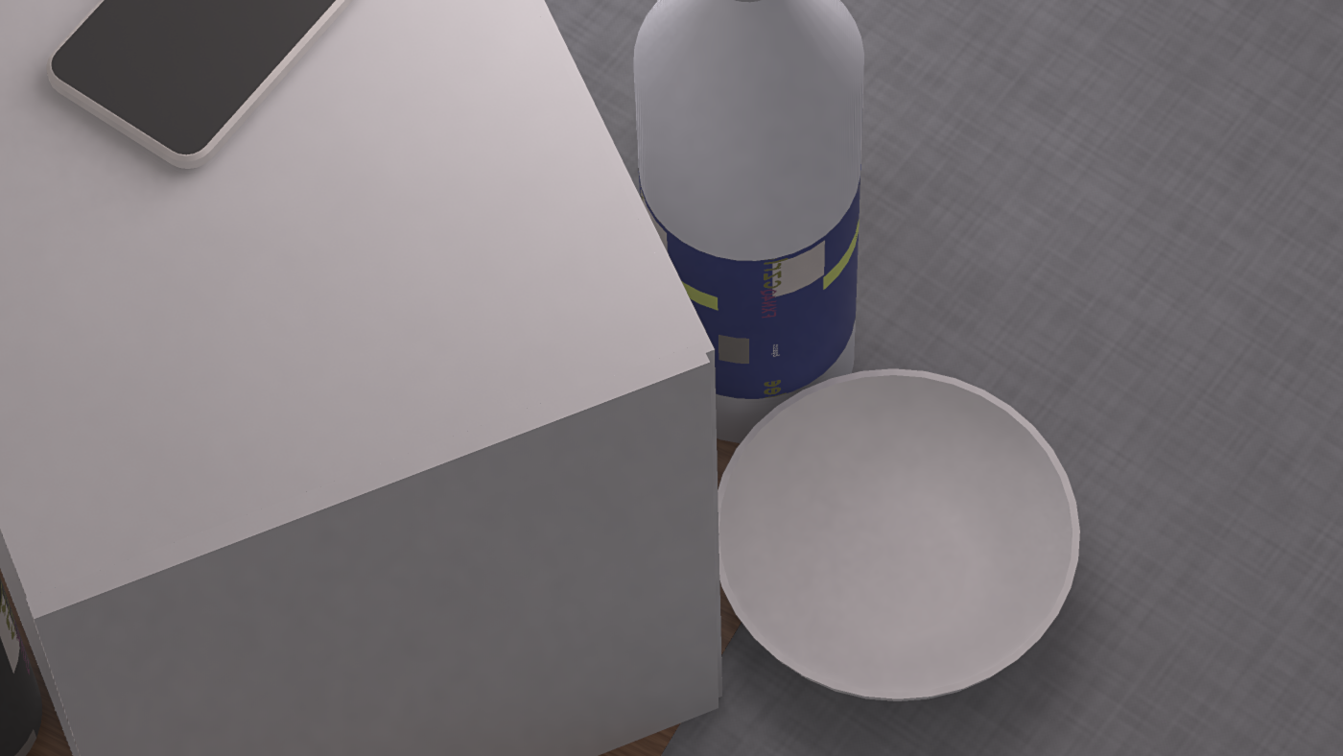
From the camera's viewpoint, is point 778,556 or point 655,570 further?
point 778,556

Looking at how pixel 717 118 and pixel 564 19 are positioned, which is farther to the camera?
pixel 564 19

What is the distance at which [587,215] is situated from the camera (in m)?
1.598

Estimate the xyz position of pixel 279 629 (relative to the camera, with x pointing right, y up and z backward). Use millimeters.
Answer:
(-141, -91, -1608)

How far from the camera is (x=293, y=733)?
1686 millimetres

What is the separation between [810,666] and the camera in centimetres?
181.2

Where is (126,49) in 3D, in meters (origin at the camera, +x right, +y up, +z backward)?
(-0.198, 0.119, -1.625)

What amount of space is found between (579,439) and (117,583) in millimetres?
171

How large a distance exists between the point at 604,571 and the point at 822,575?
0.196m

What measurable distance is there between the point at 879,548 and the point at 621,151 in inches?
8.85

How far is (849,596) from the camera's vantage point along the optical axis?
6.061 ft

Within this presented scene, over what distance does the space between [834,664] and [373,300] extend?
12.92 inches

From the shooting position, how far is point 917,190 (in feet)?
6.380

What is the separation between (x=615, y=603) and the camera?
170.4 centimetres

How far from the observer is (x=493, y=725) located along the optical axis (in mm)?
1754

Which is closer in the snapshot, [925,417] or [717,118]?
[717,118]

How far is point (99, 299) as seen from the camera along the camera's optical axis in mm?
1586

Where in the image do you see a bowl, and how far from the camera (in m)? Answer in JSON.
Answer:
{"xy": [896, 534], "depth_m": 1.860}
